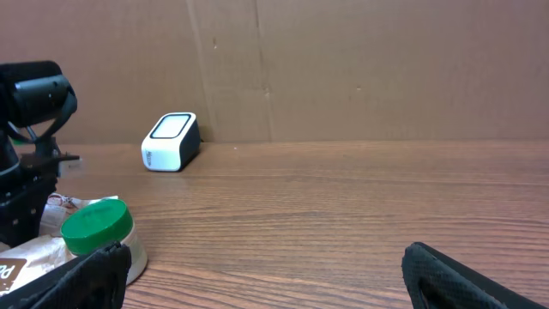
What's the left-right separation from the fingertips to the green-lidded jar seen at (99, 224)?

Measured left/right from the fingertips, the green-lidded jar seen at (99, 224) sits 18.4 centimeters to the left.

how far ahead along the gripper direction is the green-lidded jar seen at (99, 224)

Along the tool axis, the green-lidded jar seen at (99, 224) sits beyond the tool tip by 16.3 centimeters.

